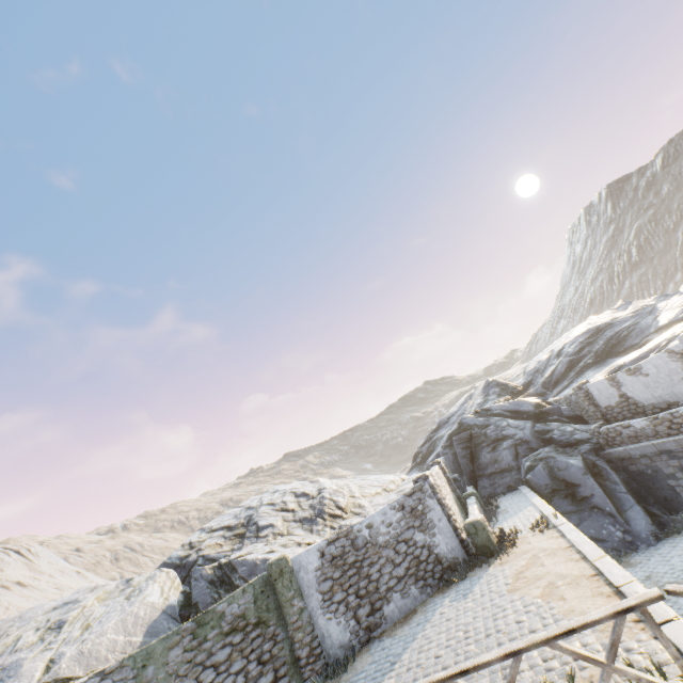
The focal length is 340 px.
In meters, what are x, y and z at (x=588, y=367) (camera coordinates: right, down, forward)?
(18.46, 1.95, 25.52)

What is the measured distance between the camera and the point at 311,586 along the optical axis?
1049cm

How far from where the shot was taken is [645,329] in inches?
977

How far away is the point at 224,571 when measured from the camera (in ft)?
42.4

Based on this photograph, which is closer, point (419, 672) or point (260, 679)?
point (419, 672)

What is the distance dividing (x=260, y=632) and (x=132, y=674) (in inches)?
127

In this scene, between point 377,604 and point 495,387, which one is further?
point 495,387

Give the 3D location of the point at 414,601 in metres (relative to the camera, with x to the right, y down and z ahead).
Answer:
(2.33, 8.28, 10.88)

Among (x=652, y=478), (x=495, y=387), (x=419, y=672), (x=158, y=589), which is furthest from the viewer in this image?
(x=495, y=387)

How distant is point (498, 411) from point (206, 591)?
60.1ft

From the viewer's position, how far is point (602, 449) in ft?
55.9

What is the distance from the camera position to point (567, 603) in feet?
23.4

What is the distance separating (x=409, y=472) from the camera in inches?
1297

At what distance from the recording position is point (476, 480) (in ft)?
70.9

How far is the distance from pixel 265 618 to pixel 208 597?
11.6 feet

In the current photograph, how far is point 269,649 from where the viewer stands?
377 inches

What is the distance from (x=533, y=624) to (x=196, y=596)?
1111 cm

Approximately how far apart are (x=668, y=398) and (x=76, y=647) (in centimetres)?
2309

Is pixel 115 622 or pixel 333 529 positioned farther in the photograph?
pixel 333 529

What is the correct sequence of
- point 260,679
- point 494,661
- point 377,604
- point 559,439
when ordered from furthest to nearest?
point 559,439
point 377,604
point 260,679
point 494,661

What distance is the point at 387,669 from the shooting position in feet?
27.0

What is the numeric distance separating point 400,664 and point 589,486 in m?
12.8

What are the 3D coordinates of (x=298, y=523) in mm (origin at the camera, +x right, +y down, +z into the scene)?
(-2288, 9632, 18078)
